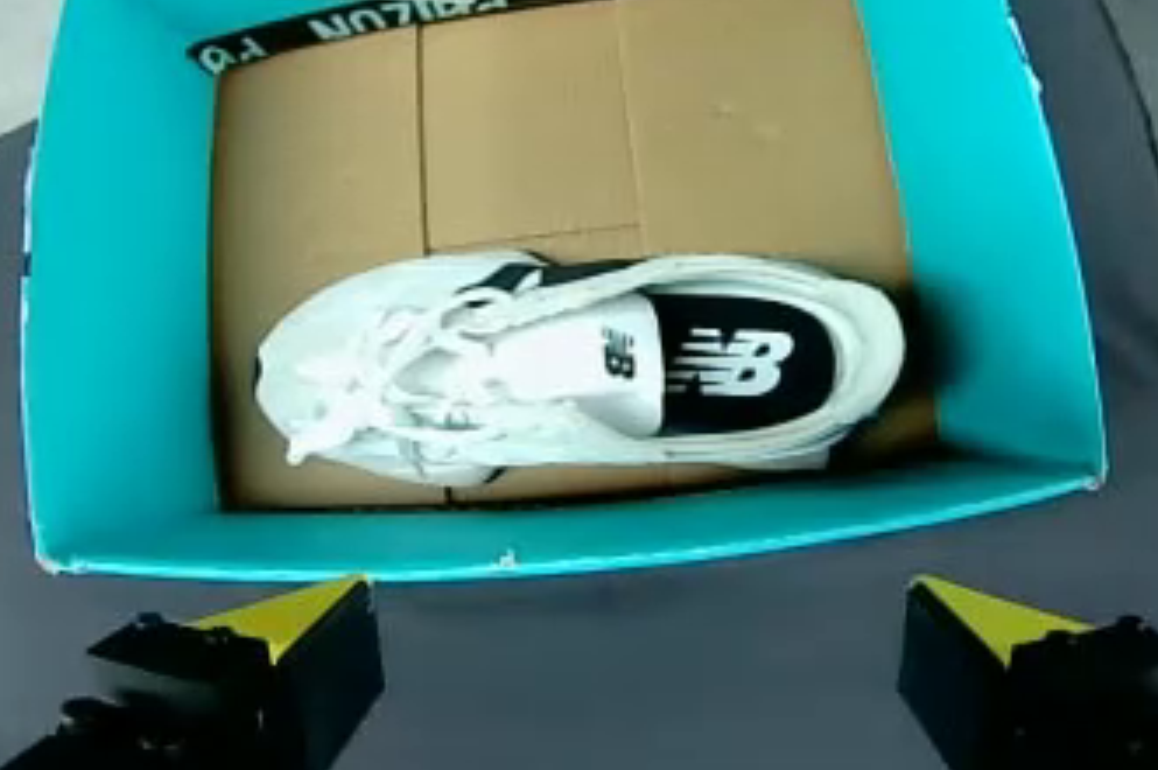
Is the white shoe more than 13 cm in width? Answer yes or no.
no
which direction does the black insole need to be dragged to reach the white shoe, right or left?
left
